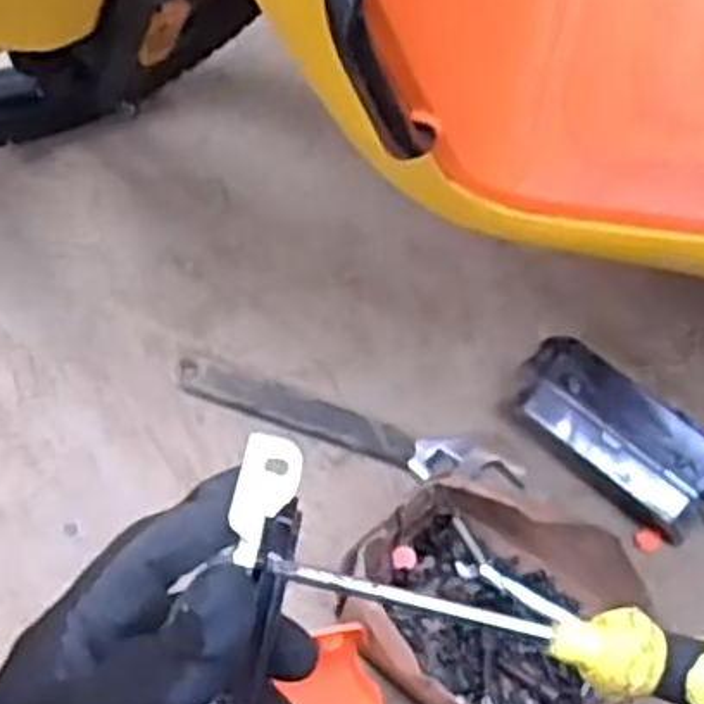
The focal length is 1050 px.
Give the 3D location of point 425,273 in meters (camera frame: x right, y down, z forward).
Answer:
(0.063, -0.065, 0.945)

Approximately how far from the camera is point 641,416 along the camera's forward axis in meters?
0.82

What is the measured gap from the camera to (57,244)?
0.92m

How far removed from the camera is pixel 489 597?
78.1cm

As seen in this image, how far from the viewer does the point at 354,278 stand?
0.94 m

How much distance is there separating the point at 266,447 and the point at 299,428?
1.773ft

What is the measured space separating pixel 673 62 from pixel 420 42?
223mm

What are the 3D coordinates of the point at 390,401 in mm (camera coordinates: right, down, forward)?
(31, 42, 869)

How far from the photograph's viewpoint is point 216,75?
1011 millimetres

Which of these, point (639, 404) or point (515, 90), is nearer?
point (515, 90)

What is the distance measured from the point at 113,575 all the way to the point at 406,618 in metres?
0.51

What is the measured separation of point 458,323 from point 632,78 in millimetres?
276

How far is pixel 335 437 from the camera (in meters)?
0.84

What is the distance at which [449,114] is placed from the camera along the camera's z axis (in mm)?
622

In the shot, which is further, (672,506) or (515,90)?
(672,506)

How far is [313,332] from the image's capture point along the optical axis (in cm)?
91.7

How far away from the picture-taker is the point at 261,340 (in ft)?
2.96

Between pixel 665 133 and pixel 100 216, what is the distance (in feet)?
1.55

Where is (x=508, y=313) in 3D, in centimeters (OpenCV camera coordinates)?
(13.4, -3.0, 93.4)

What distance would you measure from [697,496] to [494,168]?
12.11 inches

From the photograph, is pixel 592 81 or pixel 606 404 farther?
pixel 606 404
